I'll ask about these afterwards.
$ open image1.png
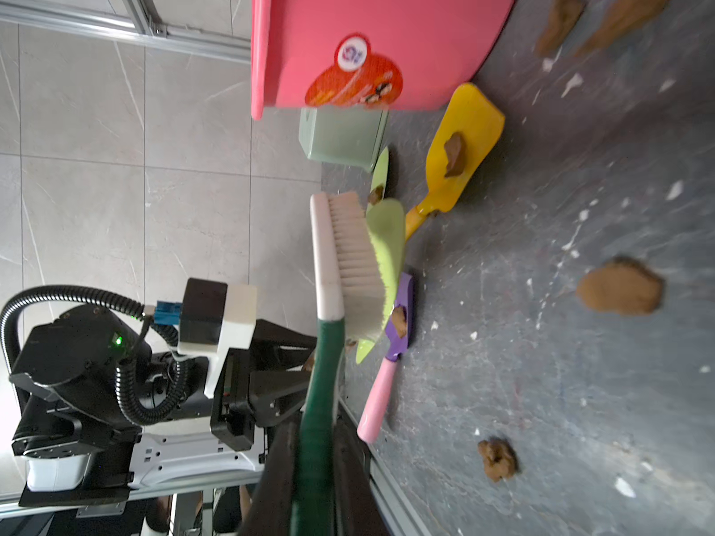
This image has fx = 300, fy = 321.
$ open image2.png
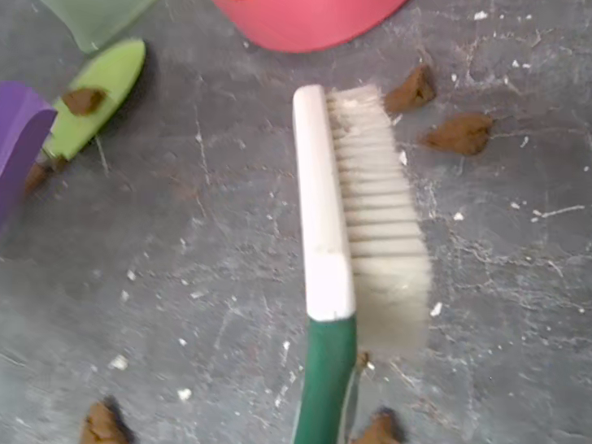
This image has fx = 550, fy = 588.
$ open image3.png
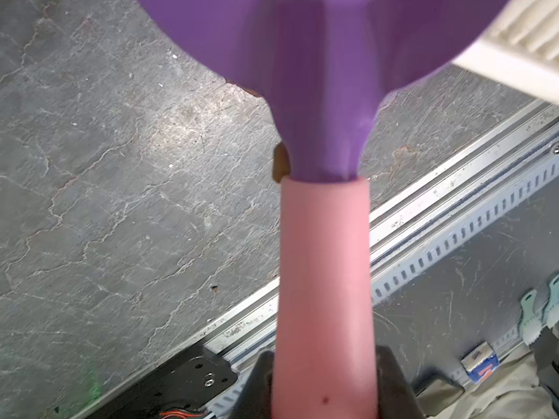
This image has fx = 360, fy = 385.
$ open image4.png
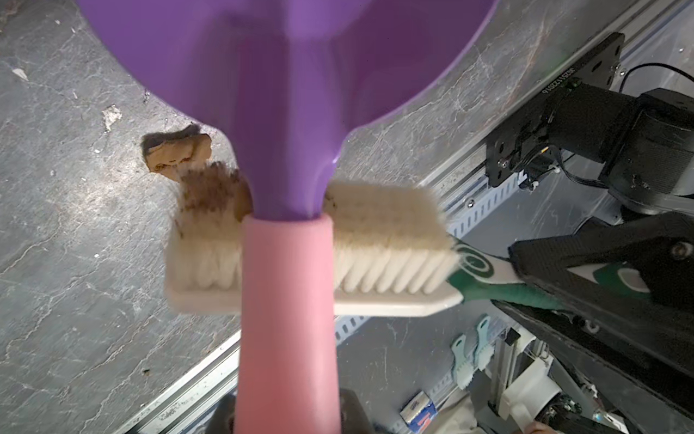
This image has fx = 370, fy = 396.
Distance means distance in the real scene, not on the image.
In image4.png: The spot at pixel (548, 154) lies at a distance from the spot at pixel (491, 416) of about 77.7 centimetres.
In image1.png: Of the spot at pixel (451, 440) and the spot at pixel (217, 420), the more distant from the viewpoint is the spot at pixel (451, 440).
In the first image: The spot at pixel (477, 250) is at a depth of 26.4 centimetres.
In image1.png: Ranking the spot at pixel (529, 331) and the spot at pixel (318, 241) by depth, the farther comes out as the spot at pixel (529, 331).
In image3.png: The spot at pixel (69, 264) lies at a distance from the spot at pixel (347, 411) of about 21.8 centimetres.
